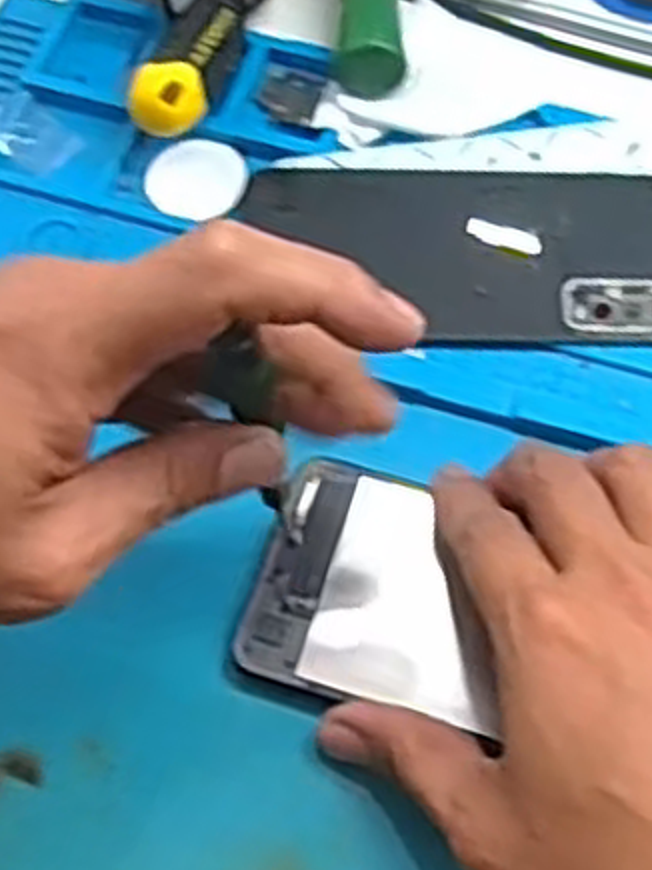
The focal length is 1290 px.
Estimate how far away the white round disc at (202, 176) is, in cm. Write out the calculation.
Edge pixels: (142, 181), (247, 181)
Real span ≈ 4.0 cm
Span in pixels = 247 − 142 = 105 px
Distance from the camera = focal length × real span / span in pixels = 1290 × 4.0 / 105 = 49.1 cm
